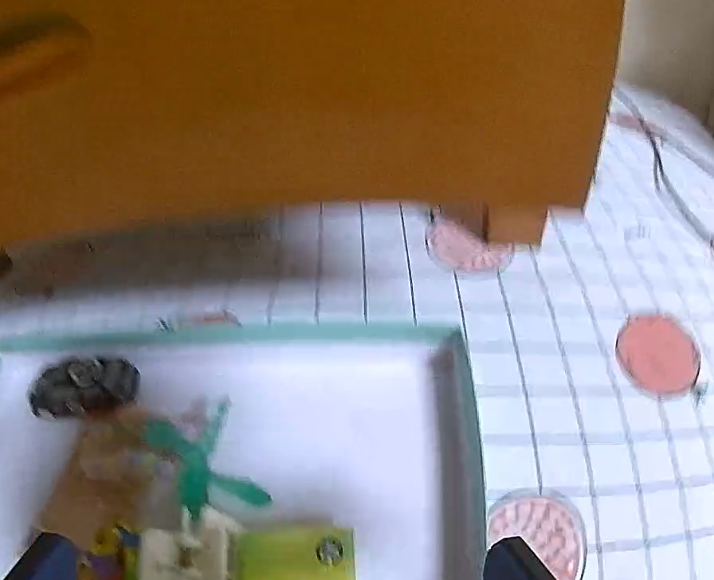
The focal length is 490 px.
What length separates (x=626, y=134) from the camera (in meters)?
0.481

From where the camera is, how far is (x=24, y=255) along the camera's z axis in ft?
1.206

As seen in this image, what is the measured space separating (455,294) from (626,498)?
6.28 inches

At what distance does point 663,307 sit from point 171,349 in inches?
13.00

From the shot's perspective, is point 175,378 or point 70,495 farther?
point 175,378

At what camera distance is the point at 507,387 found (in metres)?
0.260

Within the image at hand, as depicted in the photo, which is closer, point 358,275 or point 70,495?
point 70,495

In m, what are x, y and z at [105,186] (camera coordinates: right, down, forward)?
(-0.089, -0.041, 0.161)

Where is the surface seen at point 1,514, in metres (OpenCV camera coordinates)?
(-0.197, 0.119, 0.201)

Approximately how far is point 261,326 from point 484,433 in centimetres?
13.1

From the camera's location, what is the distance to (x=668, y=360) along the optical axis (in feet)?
0.894

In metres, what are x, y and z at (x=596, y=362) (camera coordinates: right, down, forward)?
(0.146, 0.037, 0.272)

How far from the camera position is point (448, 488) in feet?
0.711

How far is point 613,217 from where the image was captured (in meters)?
0.370

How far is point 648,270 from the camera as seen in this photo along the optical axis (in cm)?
32.9

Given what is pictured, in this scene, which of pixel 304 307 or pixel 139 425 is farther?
pixel 304 307

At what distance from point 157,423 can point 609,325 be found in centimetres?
28.0

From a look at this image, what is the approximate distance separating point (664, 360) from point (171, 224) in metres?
0.369

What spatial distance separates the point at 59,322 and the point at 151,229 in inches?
4.14

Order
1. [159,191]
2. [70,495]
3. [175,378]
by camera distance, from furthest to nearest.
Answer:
[175,378], [70,495], [159,191]

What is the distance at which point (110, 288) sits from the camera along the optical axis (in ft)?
1.070

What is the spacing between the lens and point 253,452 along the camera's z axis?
9.15 inches

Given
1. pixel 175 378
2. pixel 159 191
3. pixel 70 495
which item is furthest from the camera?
pixel 175 378
